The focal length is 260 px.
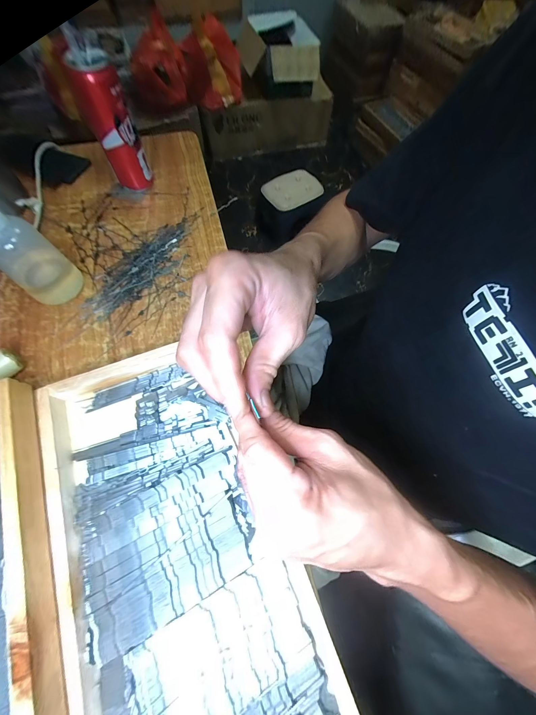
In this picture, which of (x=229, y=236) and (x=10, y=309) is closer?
(x=10, y=309)

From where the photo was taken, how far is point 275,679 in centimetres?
20.9

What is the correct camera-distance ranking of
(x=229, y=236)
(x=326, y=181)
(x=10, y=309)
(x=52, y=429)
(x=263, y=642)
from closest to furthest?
(x=263, y=642), (x=52, y=429), (x=10, y=309), (x=229, y=236), (x=326, y=181)

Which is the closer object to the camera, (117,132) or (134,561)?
(134,561)

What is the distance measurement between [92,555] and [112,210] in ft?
1.526

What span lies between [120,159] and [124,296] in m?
0.220

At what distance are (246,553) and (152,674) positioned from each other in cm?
10.9

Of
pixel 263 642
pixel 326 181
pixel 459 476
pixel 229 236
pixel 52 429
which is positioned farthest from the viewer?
pixel 326 181

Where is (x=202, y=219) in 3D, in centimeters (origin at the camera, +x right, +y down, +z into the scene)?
(-10.4, -21.9, 42.0)

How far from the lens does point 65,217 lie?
1.369ft

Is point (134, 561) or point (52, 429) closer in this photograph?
point (134, 561)

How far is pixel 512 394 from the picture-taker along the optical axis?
0.589 ft

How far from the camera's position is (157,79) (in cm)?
135.5

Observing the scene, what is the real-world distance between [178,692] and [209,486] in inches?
5.80

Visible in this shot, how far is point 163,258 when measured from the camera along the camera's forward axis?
0.386m

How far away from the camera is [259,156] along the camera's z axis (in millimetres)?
1815

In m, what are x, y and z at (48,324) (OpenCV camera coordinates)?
(-0.288, -0.043, 0.345)

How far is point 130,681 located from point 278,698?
4.68 inches

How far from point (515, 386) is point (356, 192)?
0.871 feet

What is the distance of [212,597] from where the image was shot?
9.06 inches

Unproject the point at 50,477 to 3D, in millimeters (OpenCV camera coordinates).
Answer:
(-204, 112, 248)

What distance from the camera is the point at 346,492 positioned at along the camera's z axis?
144 mm

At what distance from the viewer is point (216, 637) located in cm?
22.2
